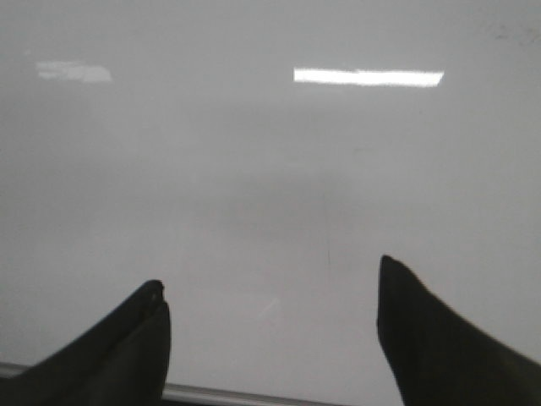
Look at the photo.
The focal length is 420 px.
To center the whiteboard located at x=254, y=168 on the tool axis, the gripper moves 1.7 centimeters left and 3.3 centimeters down.
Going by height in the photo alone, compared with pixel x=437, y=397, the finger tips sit higher.
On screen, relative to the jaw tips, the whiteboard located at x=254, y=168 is higher.
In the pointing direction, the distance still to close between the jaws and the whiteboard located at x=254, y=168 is 23.9 centimeters.
